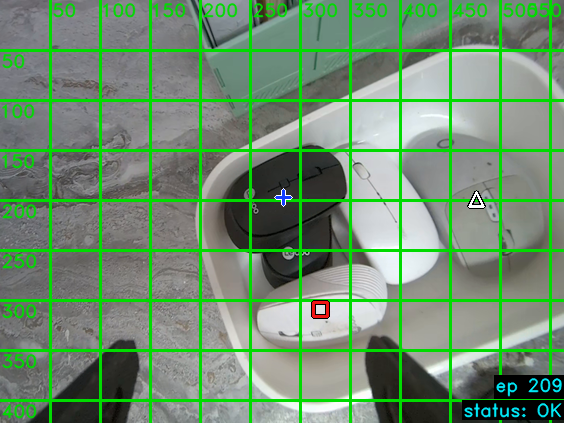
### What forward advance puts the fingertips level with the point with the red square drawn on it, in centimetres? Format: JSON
{"answer_cm": 6.7}

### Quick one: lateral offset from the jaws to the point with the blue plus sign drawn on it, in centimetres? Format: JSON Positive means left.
{"left_cm": -2.3}

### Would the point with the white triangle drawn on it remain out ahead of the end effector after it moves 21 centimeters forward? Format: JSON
{"answer": false}

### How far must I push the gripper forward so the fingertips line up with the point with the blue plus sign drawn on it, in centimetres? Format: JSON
{"answer_cm": 10.7}

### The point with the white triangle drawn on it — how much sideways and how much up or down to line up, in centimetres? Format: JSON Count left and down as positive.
{"left_cm": -15.3, "down_cm": -0.4}

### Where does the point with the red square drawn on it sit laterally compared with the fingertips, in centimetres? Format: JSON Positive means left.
{"left_cm": -4.6}

